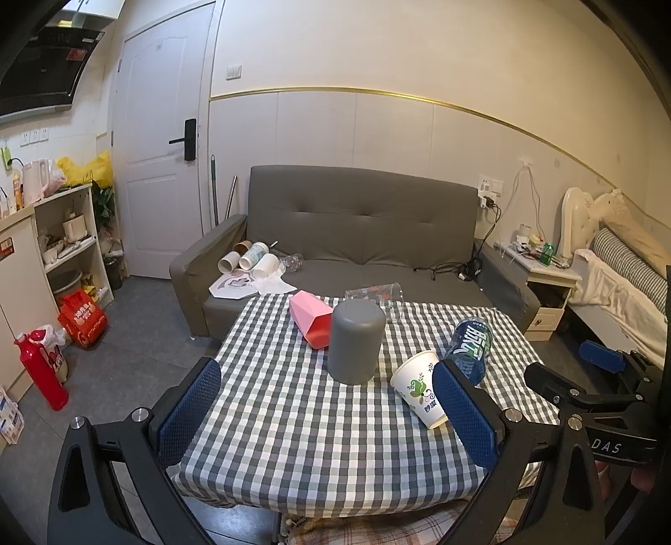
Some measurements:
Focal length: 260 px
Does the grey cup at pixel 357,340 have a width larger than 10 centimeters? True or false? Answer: False.
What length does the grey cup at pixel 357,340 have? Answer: 11.7 centimeters.
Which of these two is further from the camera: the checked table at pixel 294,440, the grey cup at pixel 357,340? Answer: The grey cup.
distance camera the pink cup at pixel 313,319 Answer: 37.3 centimeters.
